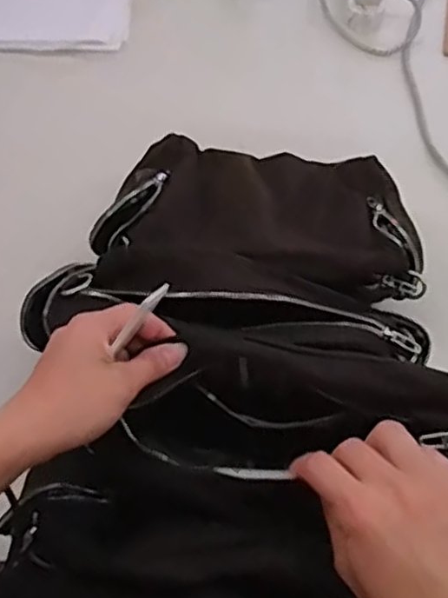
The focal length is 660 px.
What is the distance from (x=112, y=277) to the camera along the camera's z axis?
0.508 m

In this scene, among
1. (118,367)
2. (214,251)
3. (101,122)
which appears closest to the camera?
(118,367)

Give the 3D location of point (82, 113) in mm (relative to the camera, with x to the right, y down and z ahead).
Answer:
(-172, -226, 779)

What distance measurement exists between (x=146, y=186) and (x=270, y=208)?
120 millimetres

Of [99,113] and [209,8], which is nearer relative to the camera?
[99,113]

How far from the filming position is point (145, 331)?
1.468ft

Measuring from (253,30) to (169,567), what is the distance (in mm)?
753

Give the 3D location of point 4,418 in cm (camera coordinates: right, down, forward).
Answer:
(-12.3, 6.6, 37.7)

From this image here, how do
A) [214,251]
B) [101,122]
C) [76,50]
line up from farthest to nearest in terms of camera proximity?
[76,50] > [101,122] > [214,251]

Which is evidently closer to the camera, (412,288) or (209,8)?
(412,288)

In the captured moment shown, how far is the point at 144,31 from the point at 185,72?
0.338ft

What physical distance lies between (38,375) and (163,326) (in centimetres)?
9.0

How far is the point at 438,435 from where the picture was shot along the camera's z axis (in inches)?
17.46

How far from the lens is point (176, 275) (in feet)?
1.655

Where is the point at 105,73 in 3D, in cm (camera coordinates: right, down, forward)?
(-15.6, -29.7, 83.6)

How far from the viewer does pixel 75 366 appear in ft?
1.315

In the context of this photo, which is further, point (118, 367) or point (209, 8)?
point (209, 8)

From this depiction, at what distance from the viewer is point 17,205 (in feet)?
2.326

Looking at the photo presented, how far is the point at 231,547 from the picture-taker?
1.371 feet

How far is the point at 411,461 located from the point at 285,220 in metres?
0.297

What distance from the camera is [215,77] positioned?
86.3 centimetres

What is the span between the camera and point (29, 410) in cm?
37.9

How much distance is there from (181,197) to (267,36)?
43.2cm
